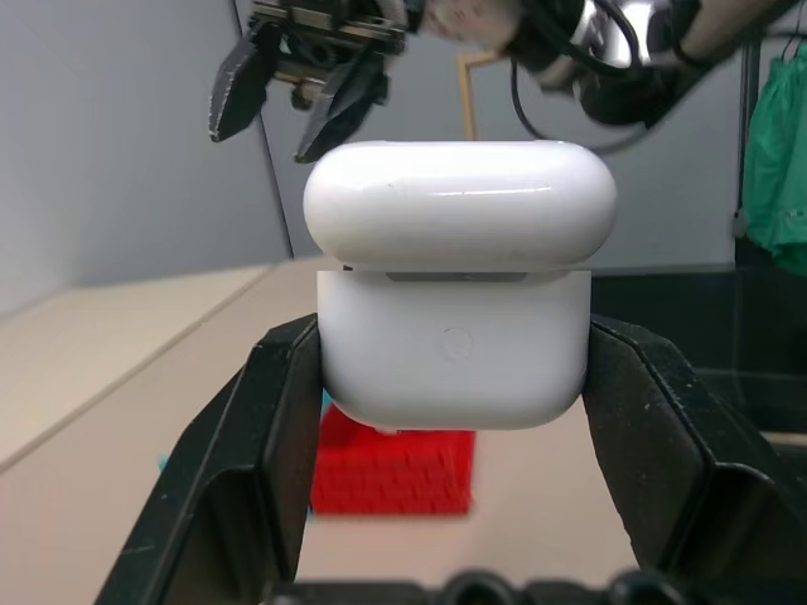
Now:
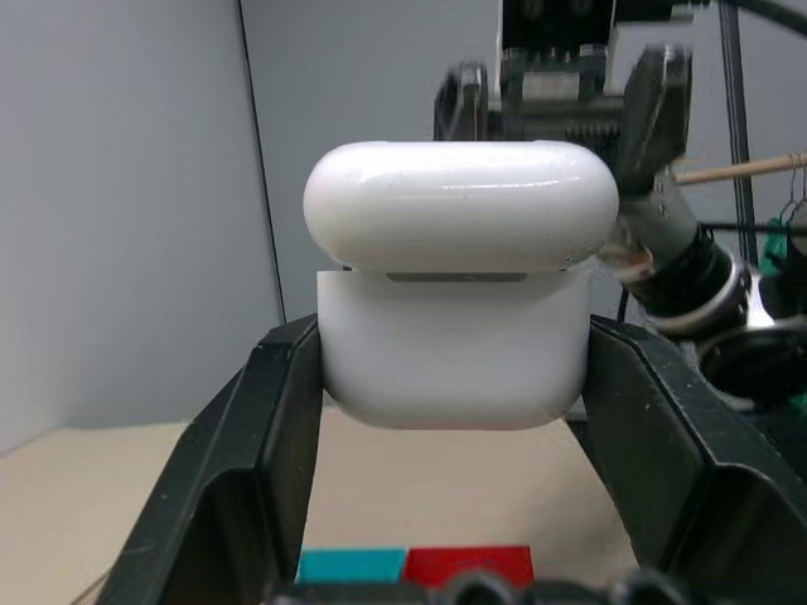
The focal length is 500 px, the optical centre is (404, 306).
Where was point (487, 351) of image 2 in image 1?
moved
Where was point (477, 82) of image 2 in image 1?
out of view
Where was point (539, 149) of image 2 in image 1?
on the gripper
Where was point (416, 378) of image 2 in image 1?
moved
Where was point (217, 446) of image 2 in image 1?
on the gripper
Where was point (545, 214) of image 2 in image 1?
moved
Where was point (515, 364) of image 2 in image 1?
moved
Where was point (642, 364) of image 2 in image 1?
on the gripper
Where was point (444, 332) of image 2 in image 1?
moved
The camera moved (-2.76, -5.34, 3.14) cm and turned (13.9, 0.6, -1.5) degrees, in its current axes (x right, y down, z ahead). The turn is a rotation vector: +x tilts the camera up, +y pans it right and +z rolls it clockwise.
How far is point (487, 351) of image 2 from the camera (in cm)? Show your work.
Same point in image 1: it moved, so can't triangulate
Depth by eye ≈ 8.7 cm
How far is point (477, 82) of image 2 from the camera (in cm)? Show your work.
Same point in image 1: out of view, so can't triangulate
Depth by eye ≈ 15.3 cm
